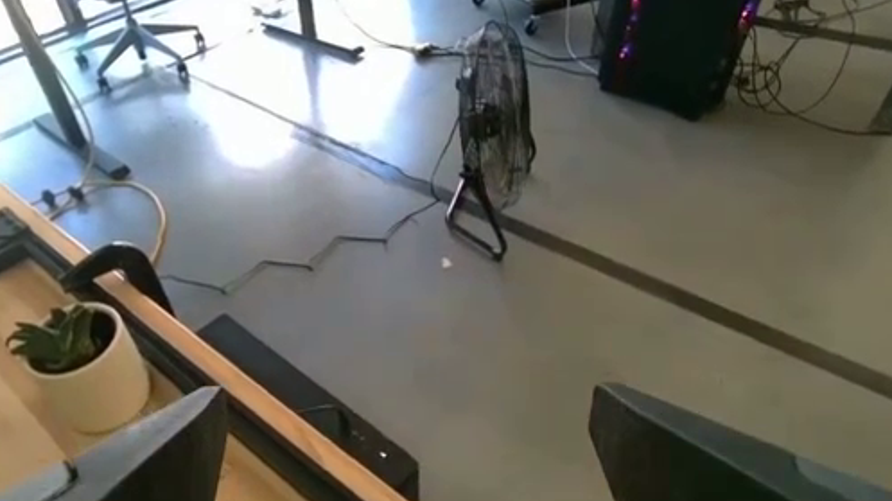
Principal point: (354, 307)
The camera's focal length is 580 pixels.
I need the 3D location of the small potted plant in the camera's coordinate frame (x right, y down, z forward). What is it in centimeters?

-21.0, 4.2, 43.4

